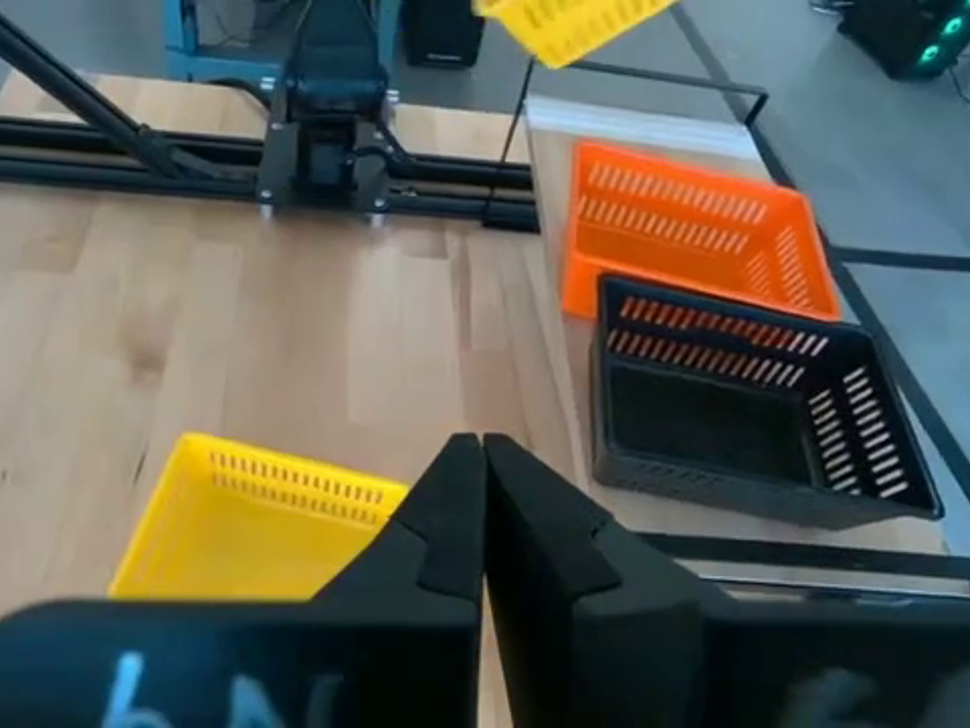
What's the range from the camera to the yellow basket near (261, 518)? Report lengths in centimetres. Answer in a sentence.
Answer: The depth of the yellow basket near (261, 518) is 44.9 cm.
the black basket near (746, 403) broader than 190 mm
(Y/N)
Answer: N
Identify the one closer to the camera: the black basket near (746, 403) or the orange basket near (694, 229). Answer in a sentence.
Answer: For the black basket near (746, 403) versus the orange basket near (694, 229), closer to the camera is the black basket.
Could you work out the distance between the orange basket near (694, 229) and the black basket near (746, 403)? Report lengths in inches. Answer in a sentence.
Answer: The distance separating the orange basket near (694, 229) and the black basket near (746, 403) is roughly 5.2 in.
